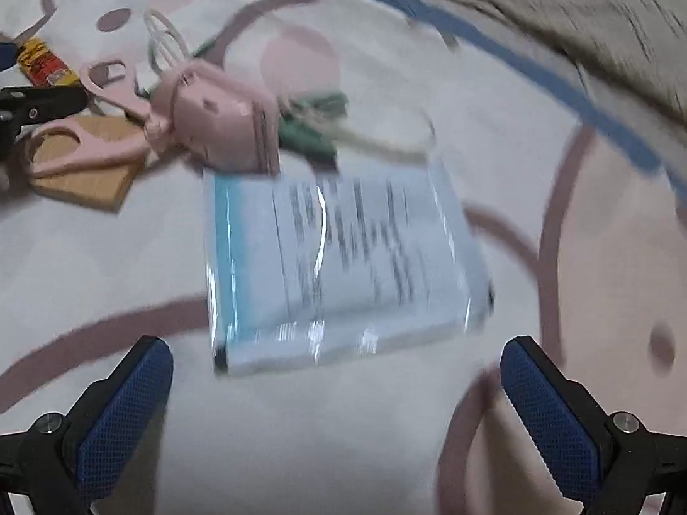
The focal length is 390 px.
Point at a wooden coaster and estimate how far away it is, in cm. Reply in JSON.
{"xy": [102, 188], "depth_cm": 12.7}
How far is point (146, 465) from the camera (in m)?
0.089
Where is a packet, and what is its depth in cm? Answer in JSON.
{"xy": [319, 267], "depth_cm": 12.7}
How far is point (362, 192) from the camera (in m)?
0.140
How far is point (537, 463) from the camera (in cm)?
11.0
